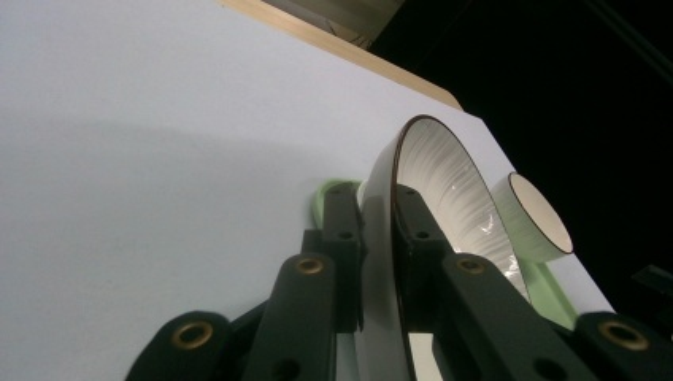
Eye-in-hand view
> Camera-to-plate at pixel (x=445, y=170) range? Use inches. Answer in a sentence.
It's roughly 7.6 inches from the lens.
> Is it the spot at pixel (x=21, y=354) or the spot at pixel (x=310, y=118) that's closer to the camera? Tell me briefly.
Closer: the spot at pixel (x=21, y=354)
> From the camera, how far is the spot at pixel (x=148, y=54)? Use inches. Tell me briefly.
Somewhere near 9.9 inches.
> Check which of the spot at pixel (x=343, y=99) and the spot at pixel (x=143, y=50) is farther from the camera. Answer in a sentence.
It would be the spot at pixel (x=343, y=99).
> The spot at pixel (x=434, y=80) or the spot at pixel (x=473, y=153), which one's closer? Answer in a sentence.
The spot at pixel (x=473, y=153) is closer to the camera.
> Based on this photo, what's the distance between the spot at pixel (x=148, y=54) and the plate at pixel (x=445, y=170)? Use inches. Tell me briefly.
Around 8.9 inches, point to point.
